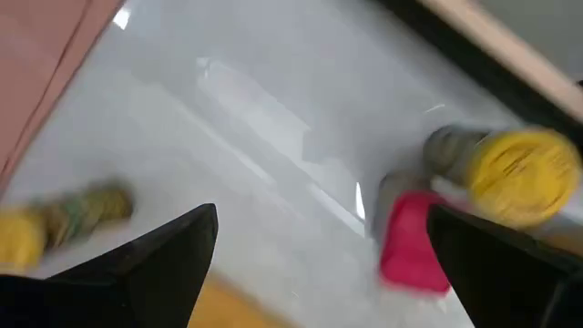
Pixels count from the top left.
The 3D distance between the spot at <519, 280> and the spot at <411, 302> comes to 244 mm.
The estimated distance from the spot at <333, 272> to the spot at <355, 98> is 167 mm.
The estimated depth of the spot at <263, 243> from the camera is 299 mm.
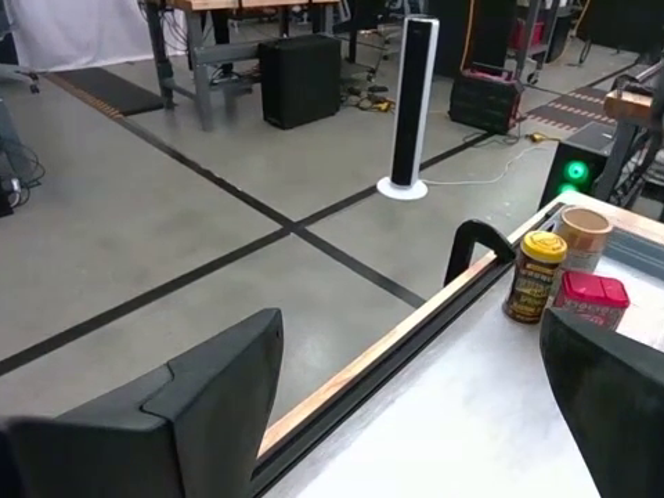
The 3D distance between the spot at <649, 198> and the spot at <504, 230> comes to 853 mm.
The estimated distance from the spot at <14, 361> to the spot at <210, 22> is 3092 mm.
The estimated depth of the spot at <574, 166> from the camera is 2099 mm.
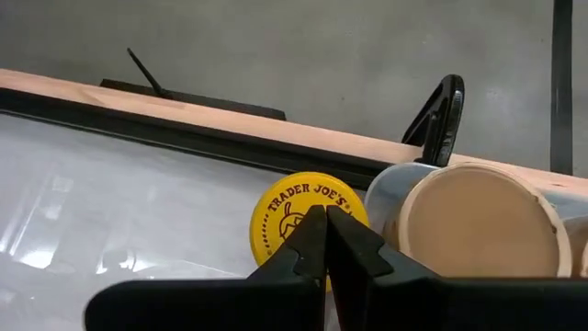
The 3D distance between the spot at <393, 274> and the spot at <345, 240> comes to 18 mm.
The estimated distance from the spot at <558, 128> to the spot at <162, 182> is 1411 mm.
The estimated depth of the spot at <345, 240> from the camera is 77 mm.
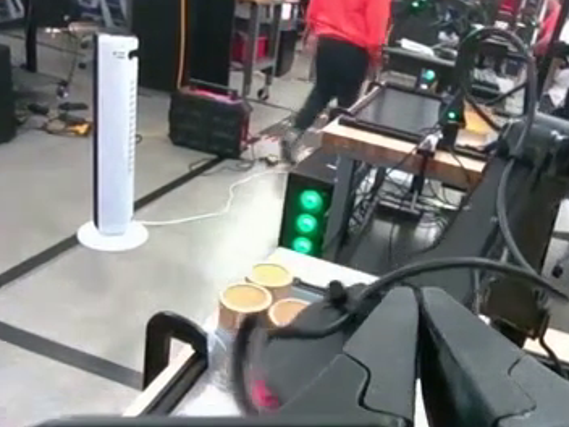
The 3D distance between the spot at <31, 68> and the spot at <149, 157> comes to 1866 mm.
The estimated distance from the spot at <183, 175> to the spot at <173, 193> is 298 mm.
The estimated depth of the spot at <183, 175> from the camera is 3505 mm.
